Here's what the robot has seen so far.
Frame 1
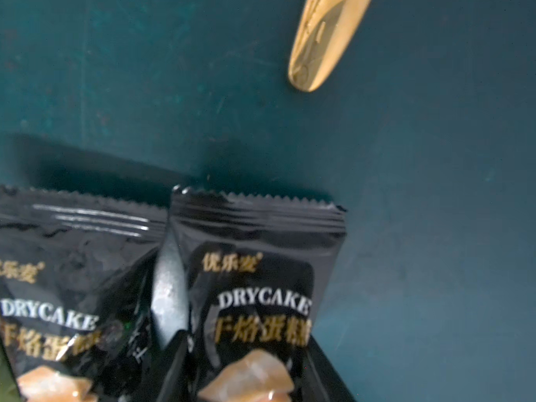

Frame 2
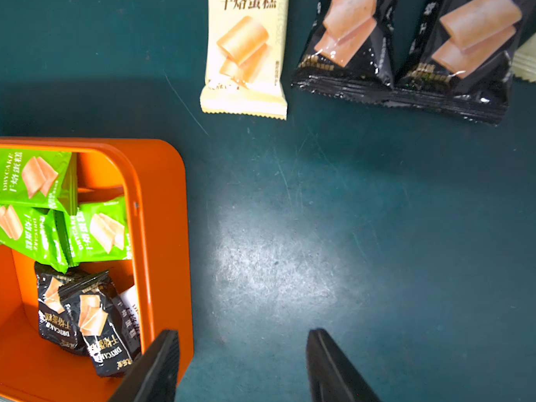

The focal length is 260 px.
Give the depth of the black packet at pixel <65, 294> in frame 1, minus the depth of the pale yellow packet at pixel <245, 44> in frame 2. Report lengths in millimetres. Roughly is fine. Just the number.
-79
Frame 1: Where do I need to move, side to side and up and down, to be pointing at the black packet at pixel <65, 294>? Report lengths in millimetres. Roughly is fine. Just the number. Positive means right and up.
-45, 35
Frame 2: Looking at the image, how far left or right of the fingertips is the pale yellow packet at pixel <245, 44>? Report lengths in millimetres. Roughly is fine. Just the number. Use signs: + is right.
7
